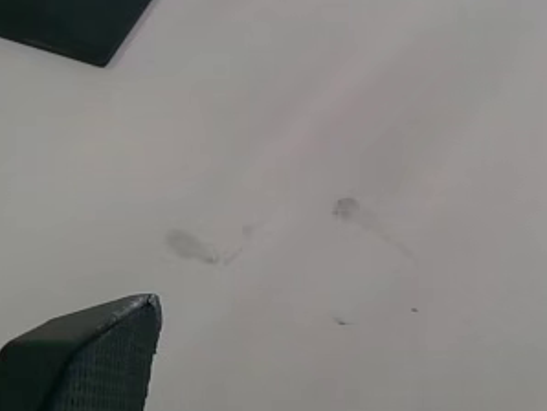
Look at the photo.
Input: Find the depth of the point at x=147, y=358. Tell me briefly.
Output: Looks like 101 millimeters.
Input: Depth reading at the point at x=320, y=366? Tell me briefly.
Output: It's 199 millimeters away.
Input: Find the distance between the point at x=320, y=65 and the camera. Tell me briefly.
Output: Around 278 millimeters.
